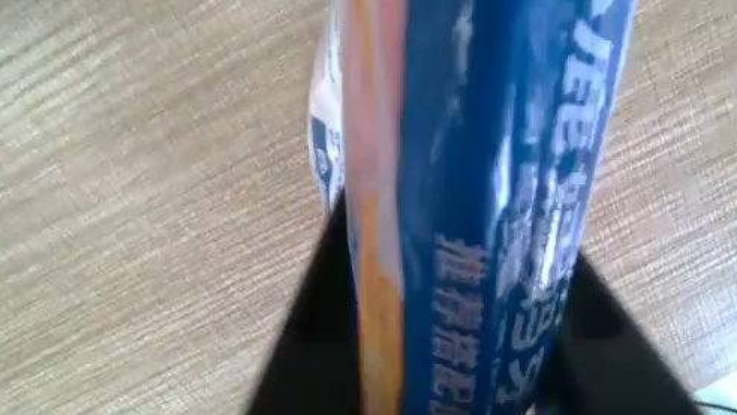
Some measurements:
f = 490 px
(1) distance the point at (724, 44) and the point at (647, 72)
(A) 3.2 cm
(B) 4.9 cm
Solution: A
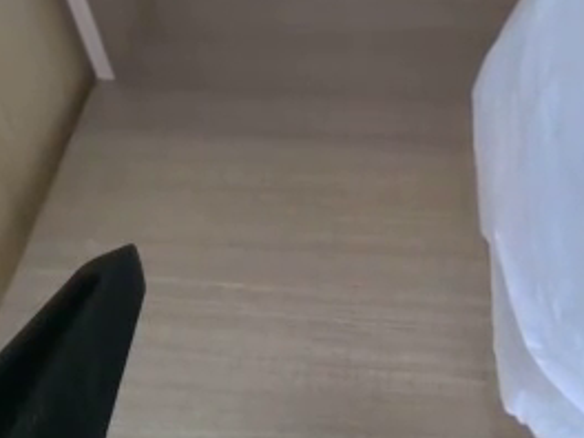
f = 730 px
(2) distance the point at (465, 310) and the point at (428, 16)
(A) 7.2 cm
(B) 31.5 cm
(C) 3.5 cm
(D) 15.1 cm
Solution: B
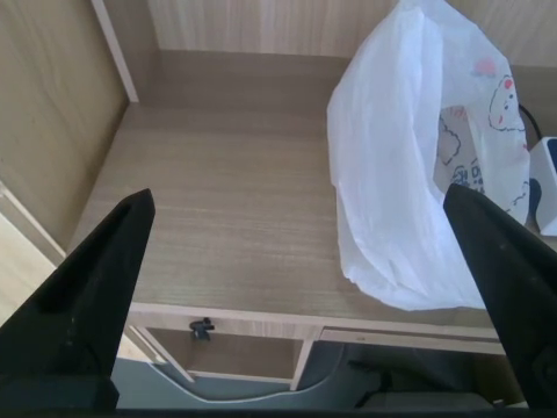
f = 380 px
(3) distance the point at (496, 128) and the point at (550, 119)
(A) 47.7 cm
(B) 22.0 cm
(C) 103.5 cm
(D) 224.4 cm
Solution: B
